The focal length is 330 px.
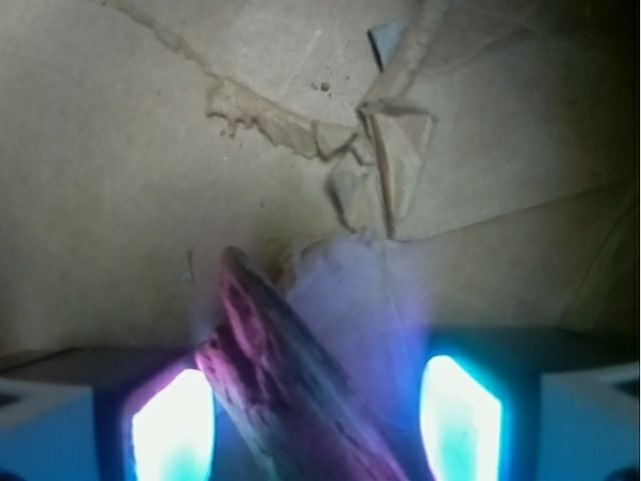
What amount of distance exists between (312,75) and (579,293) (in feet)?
0.213

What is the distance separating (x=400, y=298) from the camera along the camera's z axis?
0.060 meters

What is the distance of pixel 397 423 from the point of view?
6.1 centimetres

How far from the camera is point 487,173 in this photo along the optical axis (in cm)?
5.8

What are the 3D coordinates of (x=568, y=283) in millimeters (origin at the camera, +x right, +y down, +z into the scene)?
(51, 7, 60)

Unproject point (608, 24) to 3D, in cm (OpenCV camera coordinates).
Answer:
(6.0, -4.4, 5.5)

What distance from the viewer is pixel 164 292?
0.198ft

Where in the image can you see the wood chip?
(285, 376)

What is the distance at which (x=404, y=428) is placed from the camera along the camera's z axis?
0.200ft

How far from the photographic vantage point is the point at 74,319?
6.0cm

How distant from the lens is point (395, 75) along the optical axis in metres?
0.056

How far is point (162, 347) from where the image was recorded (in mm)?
61

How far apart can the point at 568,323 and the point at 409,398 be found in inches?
1.37

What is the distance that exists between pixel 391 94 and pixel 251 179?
29mm
